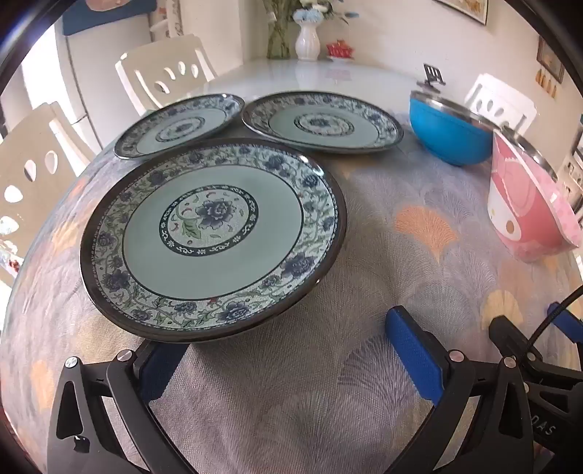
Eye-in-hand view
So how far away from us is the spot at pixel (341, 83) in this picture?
393 mm
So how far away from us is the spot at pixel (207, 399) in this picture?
83 mm
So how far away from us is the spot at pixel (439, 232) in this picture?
139 mm
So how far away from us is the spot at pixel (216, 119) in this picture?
245 mm
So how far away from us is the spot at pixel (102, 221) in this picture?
120 mm
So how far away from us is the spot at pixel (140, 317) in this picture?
86 mm
